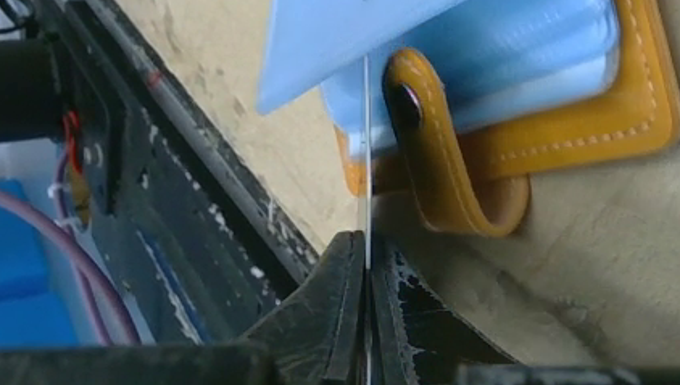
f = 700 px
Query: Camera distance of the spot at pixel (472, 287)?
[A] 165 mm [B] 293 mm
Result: [A] 165 mm
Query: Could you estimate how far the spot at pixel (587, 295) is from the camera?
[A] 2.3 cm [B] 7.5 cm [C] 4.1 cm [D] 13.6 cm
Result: [D] 13.6 cm
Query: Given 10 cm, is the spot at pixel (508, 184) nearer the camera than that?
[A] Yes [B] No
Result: [B] No
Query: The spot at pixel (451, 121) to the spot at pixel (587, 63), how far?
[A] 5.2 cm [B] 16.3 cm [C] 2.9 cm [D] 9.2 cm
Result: [C] 2.9 cm
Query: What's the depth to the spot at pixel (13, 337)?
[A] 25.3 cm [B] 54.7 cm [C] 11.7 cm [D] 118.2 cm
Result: [B] 54.7 cm
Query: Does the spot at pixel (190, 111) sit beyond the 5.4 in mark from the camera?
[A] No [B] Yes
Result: [B] Yes
